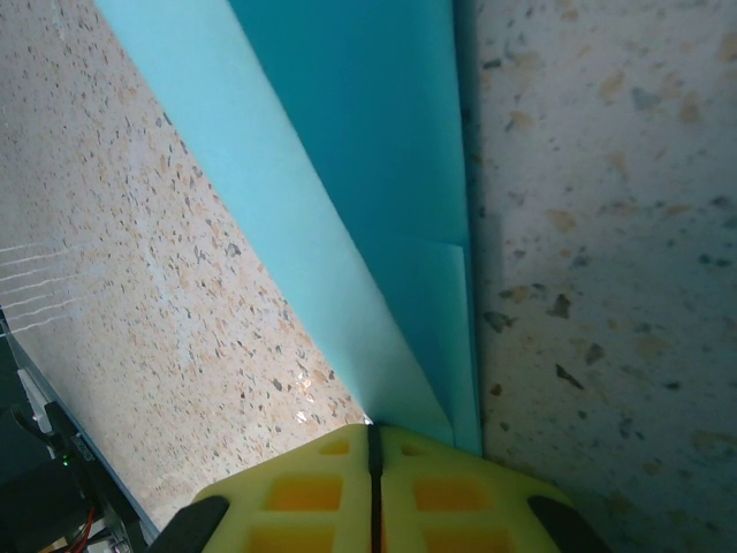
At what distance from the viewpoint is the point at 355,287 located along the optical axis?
0.254 feet

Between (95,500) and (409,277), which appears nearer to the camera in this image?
(409,277)

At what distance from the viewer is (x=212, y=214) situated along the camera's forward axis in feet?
0.375

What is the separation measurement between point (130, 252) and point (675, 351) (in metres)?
0.168

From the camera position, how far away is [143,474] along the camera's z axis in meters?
0.271

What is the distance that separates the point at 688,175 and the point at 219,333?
0.394 ft

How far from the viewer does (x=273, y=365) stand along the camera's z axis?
11.7 cm

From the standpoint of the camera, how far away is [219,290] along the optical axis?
12.5 centimetres

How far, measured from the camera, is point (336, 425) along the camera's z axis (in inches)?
4.14

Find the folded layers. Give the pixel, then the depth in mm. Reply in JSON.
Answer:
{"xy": [380, 173], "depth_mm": 66}

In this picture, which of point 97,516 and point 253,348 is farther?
point 97,516

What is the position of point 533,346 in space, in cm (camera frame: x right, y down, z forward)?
(2.3, 0.9, 6.3)

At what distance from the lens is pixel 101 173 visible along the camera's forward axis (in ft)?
0.524

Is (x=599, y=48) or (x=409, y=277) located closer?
(x=599, y=48)

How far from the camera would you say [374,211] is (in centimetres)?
6.8

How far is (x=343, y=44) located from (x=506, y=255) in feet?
0.119

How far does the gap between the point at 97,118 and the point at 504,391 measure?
0.153m

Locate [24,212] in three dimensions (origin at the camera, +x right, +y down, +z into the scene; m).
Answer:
(-0.212, -0.042, 0.274)
